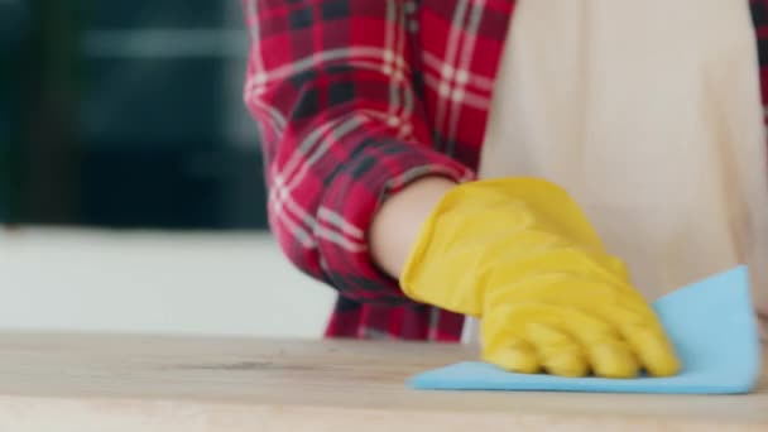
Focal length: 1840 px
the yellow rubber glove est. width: 10.7 centimetres
